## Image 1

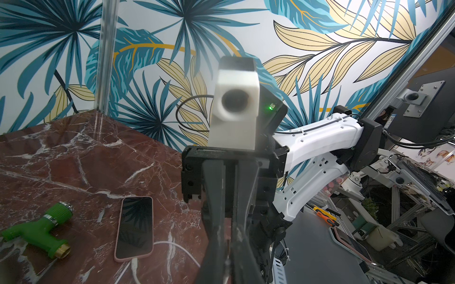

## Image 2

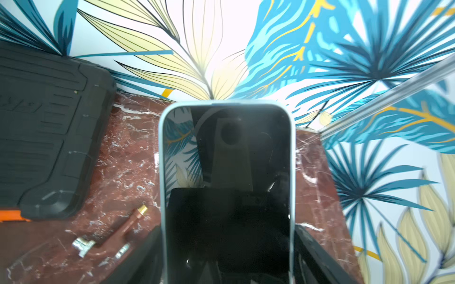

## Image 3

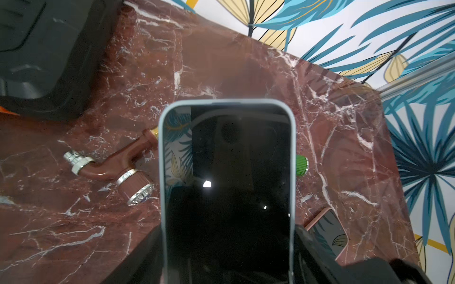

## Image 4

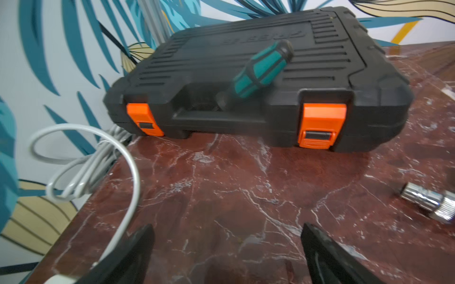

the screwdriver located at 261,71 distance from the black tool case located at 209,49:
16 cm
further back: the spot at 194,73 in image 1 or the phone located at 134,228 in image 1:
the spot at 194,73 in image 1
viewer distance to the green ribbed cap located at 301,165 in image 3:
30 cm
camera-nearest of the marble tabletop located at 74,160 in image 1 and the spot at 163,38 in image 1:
the marble tabletop located at 74,160 in image 1
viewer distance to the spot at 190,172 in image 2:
10 cm
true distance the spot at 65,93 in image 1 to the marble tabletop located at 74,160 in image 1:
27 cm
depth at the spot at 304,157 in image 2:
61 cm
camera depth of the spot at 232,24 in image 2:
31 cm
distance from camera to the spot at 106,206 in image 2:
31 cm
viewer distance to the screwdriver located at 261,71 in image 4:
15 cm
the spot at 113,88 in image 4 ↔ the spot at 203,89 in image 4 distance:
14 cm
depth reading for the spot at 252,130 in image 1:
15 cm
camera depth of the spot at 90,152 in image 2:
29 cm
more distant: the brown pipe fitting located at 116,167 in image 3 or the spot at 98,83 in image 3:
the spot at 98,83 in image 3
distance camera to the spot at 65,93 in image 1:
56 cm
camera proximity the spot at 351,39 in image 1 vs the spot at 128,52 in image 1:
the spot at 351,39 in image 1
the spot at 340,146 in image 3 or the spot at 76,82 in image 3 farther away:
the spot at 340,146 in image 3
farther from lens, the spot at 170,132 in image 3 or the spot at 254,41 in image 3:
the spot at 254,41 in image 3
